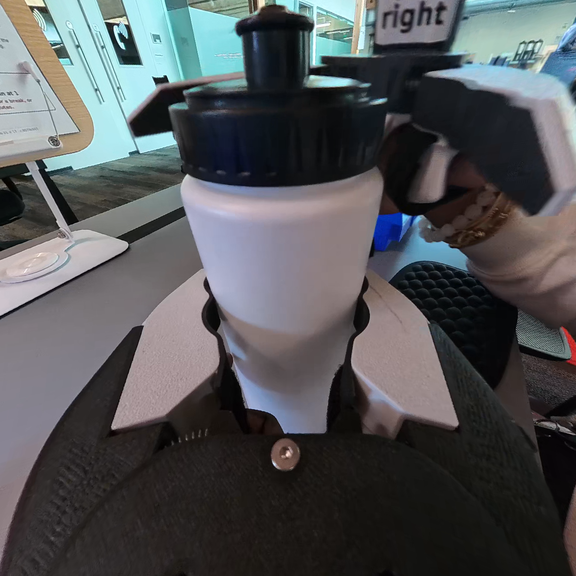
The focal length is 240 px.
| range to point (31,81) | 31.1 cm |
| range to point (331,357) | 10.9 cm |
| range to the white bottle at (280,249) | 6.9 cm |
| range to the black ribbed lid at (277,140) | 5.5 cm |
| range to the grey table at (78,327) | 28.2 cm |
| range to point (122,149) | 411.6 cm |
